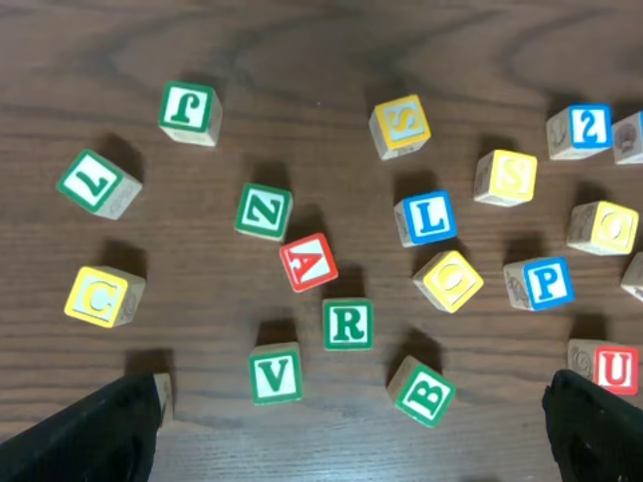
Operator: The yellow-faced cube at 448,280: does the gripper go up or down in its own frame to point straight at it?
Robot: You'd move down.
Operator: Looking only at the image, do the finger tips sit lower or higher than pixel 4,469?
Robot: The finger tips are higher in the image.
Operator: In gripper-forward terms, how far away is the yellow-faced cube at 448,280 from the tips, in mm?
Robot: Roughly 166 millimetres ahead of the tips.
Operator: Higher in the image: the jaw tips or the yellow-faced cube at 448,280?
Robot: The yellow-faced cube at 448,280 is higher in the image.
